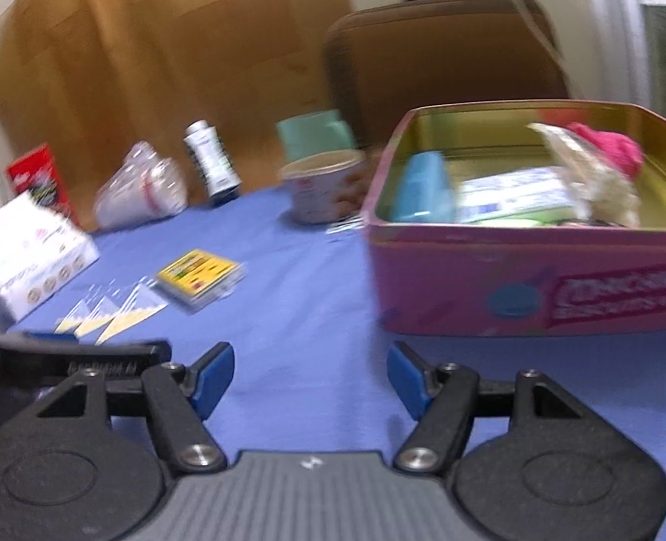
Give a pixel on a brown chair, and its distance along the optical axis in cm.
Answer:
(444,68), 45.3 cm

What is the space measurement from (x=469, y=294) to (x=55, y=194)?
0.651 meters

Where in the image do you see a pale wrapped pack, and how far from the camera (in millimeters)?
(513, 197), 254 millimeters

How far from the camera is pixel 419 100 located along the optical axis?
18.88 inches

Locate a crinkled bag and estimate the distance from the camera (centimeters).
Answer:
[587,177], 21.4 centimeters

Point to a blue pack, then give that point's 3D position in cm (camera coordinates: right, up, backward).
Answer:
[419,187], at (6.0, 5.6, -24.5)

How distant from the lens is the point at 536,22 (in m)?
0.400

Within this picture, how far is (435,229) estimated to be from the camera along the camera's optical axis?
16.6cm

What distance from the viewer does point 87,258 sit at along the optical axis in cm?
41.8

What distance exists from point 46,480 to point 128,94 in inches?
26.00

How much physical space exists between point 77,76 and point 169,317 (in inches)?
21.87

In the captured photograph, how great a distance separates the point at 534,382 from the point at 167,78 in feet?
2.072

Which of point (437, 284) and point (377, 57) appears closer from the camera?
point (437, 284)

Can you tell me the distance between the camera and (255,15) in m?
0.450

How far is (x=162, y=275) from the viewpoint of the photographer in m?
0.320

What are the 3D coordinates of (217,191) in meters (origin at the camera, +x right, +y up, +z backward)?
(-0.163, 0.112, -0.501)

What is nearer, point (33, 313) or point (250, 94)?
point (33, 313)

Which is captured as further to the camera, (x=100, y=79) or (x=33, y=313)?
(x=100, y=79)

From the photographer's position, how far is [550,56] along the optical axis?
424 mm

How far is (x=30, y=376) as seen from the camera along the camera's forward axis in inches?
4.76

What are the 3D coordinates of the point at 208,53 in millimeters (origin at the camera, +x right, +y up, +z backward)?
(-190, 340, -484)

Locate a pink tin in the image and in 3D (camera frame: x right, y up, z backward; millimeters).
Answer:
(543, 286), at (105, -8, -163)
